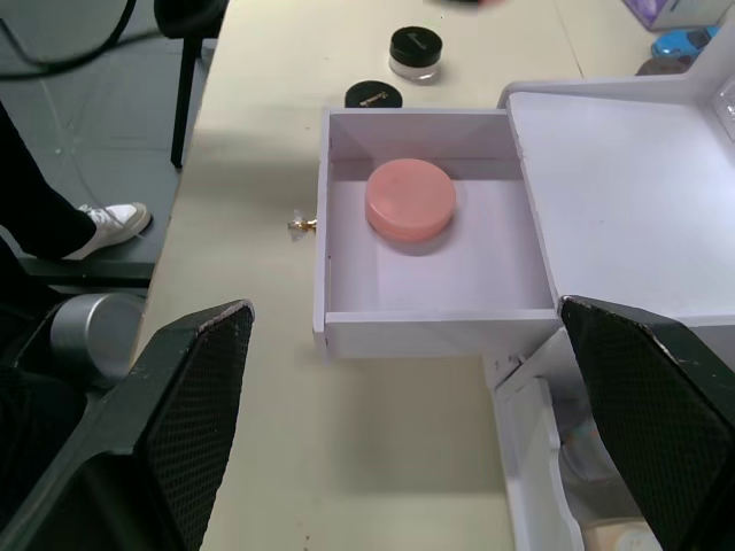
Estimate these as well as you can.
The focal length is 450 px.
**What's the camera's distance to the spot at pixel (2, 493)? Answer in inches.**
12.1 in.

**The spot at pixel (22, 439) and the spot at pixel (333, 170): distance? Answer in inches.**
11.9 in.

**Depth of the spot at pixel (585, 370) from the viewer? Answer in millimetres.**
96 mm.

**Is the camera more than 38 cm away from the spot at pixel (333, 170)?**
Nope.

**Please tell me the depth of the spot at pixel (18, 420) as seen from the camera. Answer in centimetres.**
32.7 cm.

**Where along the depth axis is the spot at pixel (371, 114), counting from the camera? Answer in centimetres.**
26.5 cm.

